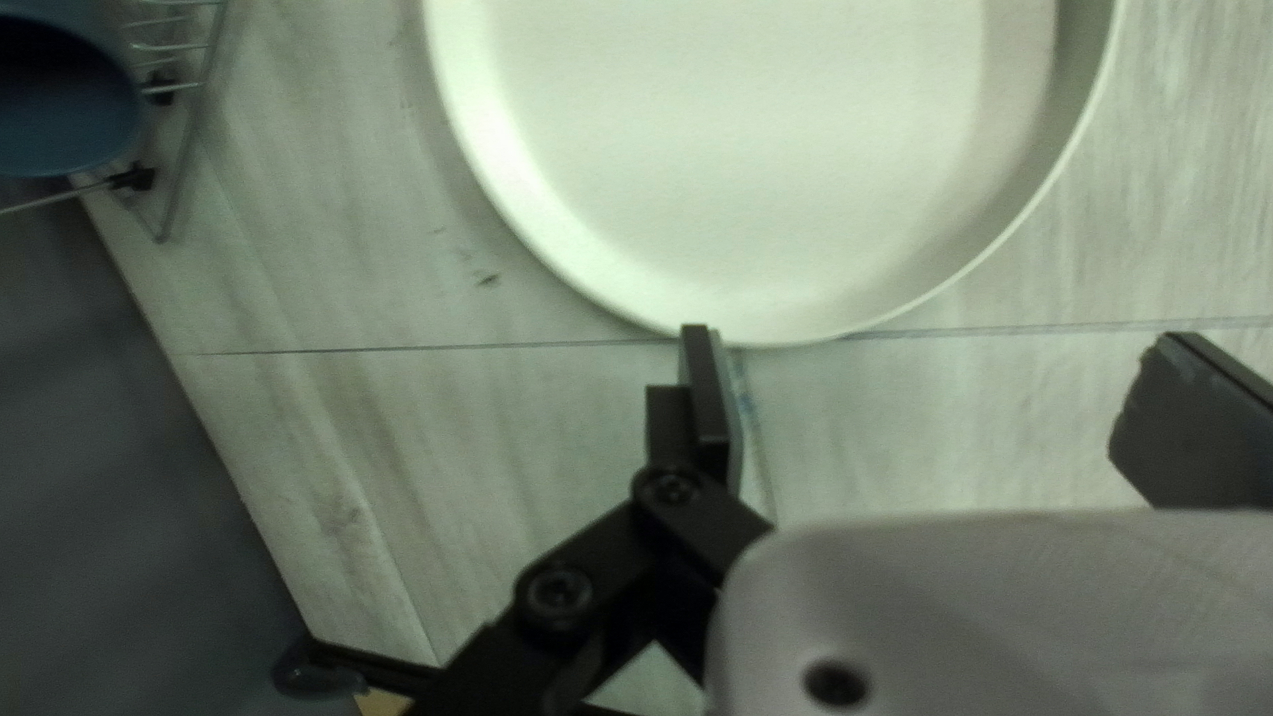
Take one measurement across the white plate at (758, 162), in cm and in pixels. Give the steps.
Actual span ≈ 22.9 cm
Edges: (476, 172), (1055, 172)
Span in the image = 1055 - 476 = 579 px
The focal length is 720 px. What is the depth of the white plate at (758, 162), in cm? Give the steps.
Depth = focal length * actual span / span in the image = 720 * 22.9 / 579 = 28.5 cm
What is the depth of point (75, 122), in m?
0.329
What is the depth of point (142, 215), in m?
0.476
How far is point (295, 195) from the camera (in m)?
0.404
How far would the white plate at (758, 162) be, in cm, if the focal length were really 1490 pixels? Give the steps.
Depth = focal length * actual span / span in the image = 1490 * 22.9 / 579 = 58.9 cm
